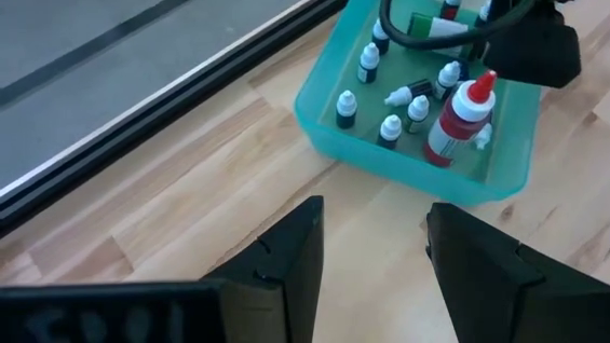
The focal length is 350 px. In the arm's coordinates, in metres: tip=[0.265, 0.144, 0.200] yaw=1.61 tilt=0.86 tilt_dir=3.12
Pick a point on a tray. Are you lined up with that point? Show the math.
Tray: pixel (509, 176)
Spot straight below the gripper: (345, 293)
Gap right in the picture ≈ 0.128 m
Gap up in the picture ≈ 0.082 m
Picture right, in the arm's axes = (cos(yaw), sin(yaw)) = (cos(1.61), sin(1.61)) = (-0.039, 0.999)
Picture up, in the arm's axes = (-sin(yaw), cos(yaw)) = (-0.999, -0.039)
Move = gap right × picture right + gap up × picture up = 0.128 × (-0.039, 0.999) + 0.082 × (-0.999, -0.039) = (-0.087, 0.125) m
New position = tip + move = (0.265, 0.144) + (-0.087, 0.125) = (0.178, 0.269) m
Length of the move = √((-0.087)² + 0.125²) = 0.152 m
Lined up (within 0.02 m)? 0.152 ≥ 0.02, so no
